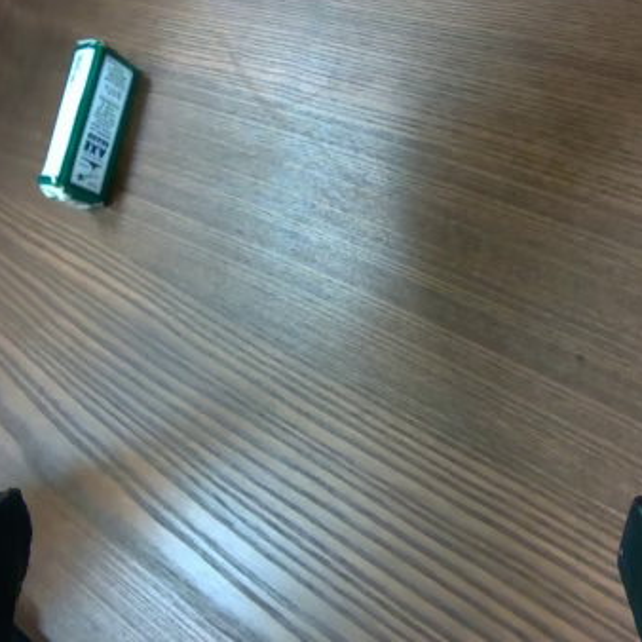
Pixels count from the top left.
> Give the up/down error between the gripper's forward axis and the small green box at (99, 90), measured in the wrist camera view.
3.1cm up
> Compute the lateral displacement of the small green box at (99, 90) from the center of the fingertips.
14.1cm left
> what's the forward distance to the small green box at (99, 90) from the fingertips along the gripper's pointing direction
32.5cm
